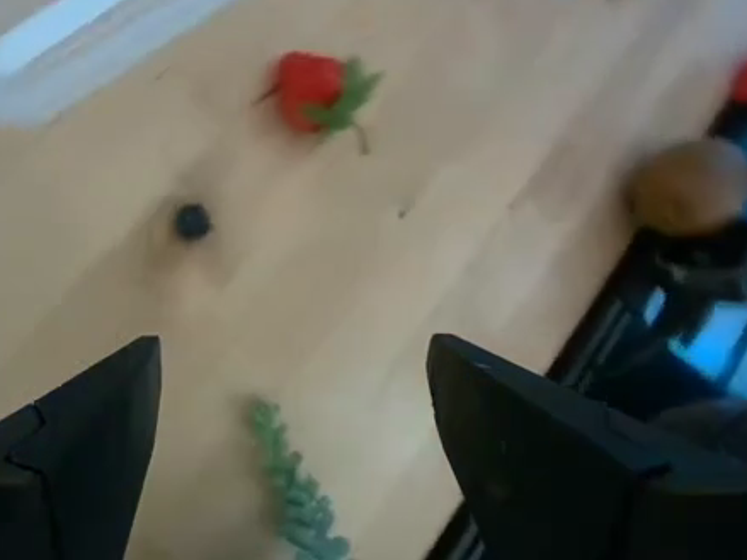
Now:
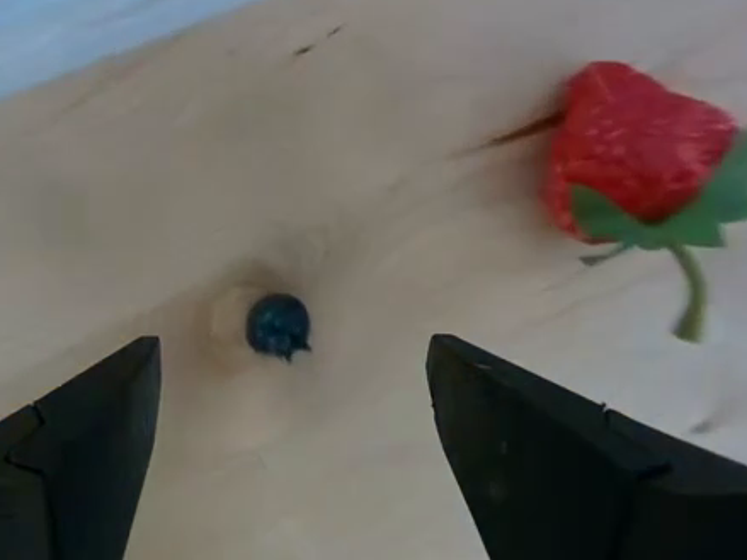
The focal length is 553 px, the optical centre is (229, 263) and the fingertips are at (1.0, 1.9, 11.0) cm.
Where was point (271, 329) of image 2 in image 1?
[192, 222]
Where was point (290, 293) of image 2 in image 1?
[194, 202]
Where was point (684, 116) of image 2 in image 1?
[326, 63]
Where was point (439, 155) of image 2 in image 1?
[234, 114]
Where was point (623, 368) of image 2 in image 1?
[354, 190]
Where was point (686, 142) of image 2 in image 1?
[330, 72]
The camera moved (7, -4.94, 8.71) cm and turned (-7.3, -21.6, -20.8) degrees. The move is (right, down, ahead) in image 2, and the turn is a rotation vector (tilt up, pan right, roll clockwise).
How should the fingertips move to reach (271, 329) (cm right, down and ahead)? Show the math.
Match in image 1: (192, 222)
Lens distortion: small
Corrected for the turn = (192, 222) rotated by (7.3, 21.6, 20.8) degrees = (435, 175)
Parallax in x = 435 − 271 = 164 px
Pixels from centre = 435 − 229 = 206 px
Depth = (focal length × move right − pixels from centre × move ahead) ÷ parallax = (553 × 7 − 206 × 8.71) ÷ 164 = (3871 − 1794.26) ÷ 164 = 2076.74 ÷ 164 = 12.7 cm
Right of the camera = (x − centre x) × depth ÷ focal length = (271 − 229) × 12.7 ÷ 553 = 1.0 cm
Down from the camera = (y − centre y) × depth ÷ focal length = (329 − 263) × 12.7 ÷ 553 = 1.5 cm
Offset = (right, down, depth) − fingertips = (1.0, 1.5, 12.7) − (1.0, 1.9, 11.0) = (0.0, -0.4, 1.7) cm
Between the fingers? no
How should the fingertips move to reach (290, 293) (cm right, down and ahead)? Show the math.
Match in image 1: (194, 202)
Lens distortion: small
Corrected for the turn = (194, 202) rotated by (7.3, 21.6, 20.8) degrees = (446, 155)
Parallax in x = 446 − 290 = 156 px
Pixels from centre = 446 − 229 = 217 px
Depth = (focal length × move right − pixels from centre × move ahead) ÷ parallax = (553 × 7 − 217 × 8.71) ÷ 156 = (3871 − 1890.07) ÷ 156 = 1980.93 ÷ 156 = 12.7 cm
Right of the camera = (x − centre x) × depth ÷ focal length = (290 − 229) × 12.7 ÷ 553 = 1.4 cm
Down from the camera = (y − centre y) × depth ÷ focal length = (293 − 263) × 12.7 ÷ 553 = 0.7 cm
Offset = (right, down, depth) − fingertips = (1.4, 0.7, 12.7) − (1.0, 1.9, 11.0) = (0.4, -1.2, 1.7) cm
Between the fingers? no
